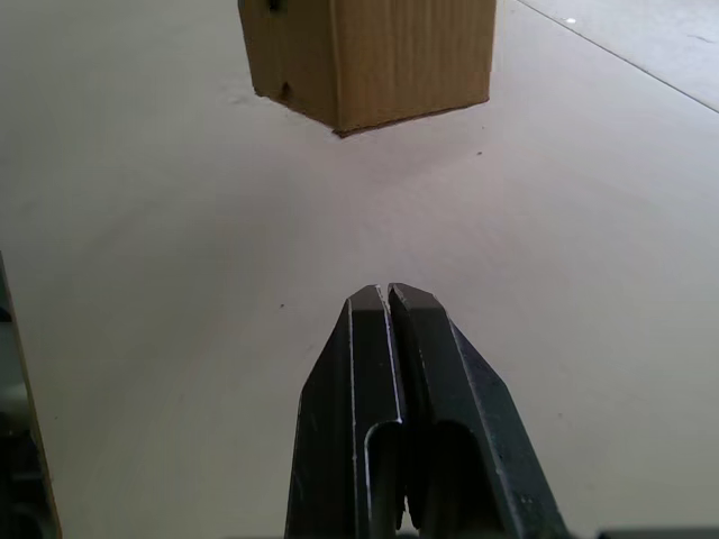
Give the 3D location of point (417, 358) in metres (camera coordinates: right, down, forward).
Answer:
(0.009, 0.014, 0.068)

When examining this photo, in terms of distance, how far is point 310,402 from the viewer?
0.064 metres

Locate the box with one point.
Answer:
(371, 57)

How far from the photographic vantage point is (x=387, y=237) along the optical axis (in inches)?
7.47

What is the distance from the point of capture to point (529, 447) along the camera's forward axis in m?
0.060

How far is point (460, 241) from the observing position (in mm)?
187

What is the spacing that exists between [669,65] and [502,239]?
18.6 centimetres

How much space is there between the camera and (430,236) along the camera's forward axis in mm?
189

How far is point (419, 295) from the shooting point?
8.5 cm

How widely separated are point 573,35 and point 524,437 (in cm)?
30.8

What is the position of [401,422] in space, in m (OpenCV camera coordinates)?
(0.006, 0.021, 0.061)

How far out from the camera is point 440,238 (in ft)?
0.619

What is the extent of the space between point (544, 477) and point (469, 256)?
0.428 feet

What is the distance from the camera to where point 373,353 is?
0.070 m
